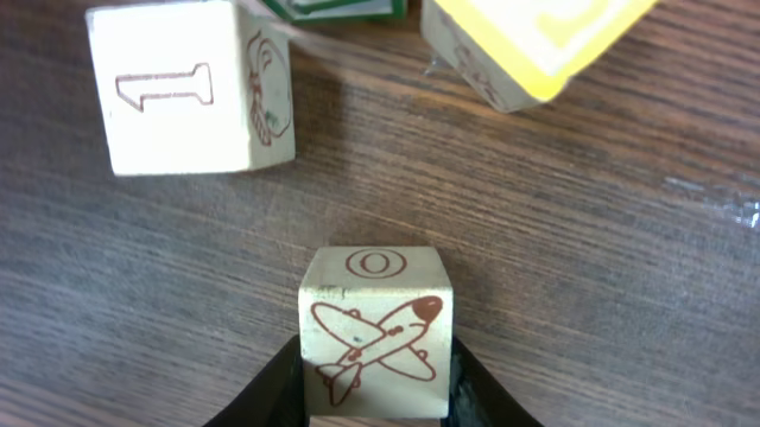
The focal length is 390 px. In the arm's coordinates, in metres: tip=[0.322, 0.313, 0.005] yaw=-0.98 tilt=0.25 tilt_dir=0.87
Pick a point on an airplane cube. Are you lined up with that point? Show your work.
Airplane cube: pixel (374, 326)
Spot straight below the gripper: (375, 353)
Error right in the picture ≈ 0.001 m
Error up in the picture ≈ 0.015 m
Picture right, in the arm's axes = (cos(yaw), sin(yaw)) = (cos(-0.98), sin(-0.98)) = (0.557, -0.830)
Picture up, in the arm's axes = (-sin(yaw), cos(yaw)) = (0.830, 0.557)
Move = error right × picture right + error up × picture up = 0.001 × (0.557, -0.830) + 0.015 × (0.830, 0.557) = (0.013, 0.008) m
Target = tip + move = (0.322, 0.313) + (0.013, 0.008) = (0.335, 0.321) m
Distance to move = √(0.013² + 0.008²) = 0.015 m
Lined up (within 0.02 m)? 0.015 < 0.02, so yes
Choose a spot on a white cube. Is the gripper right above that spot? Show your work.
White cube: pixel (179, 100)
Spot straight below the gripper: (375, 353)
Error right in the picture ≈ -0.034 m
Error up in the picture ≈ 0.059 m
Picture right, in the arm's axes = (cos(yaw), sin(yaw)) = (cos(-0.98), sin(-0.98)) = (0.557, -0.830)
Picture up, in the arm's axes = (-sin(yaw), cos(yaw)) = (0.830, 0.557)
Move = error right × picture right + error up × picture up = -0.034 × (0.557, -0.830) + 0.059 × (0.830, 0.557) = (0.030, 0.061) m
Target = tip + move = (0.322, 0.313) + (0.030, 0.061) = (0.352, 0.374) m
Distance to move = √(0.030² + 0.061²) = 0.068 m
Lined up (within 0.02 m)? 0.068 ≥ 0.02, so no
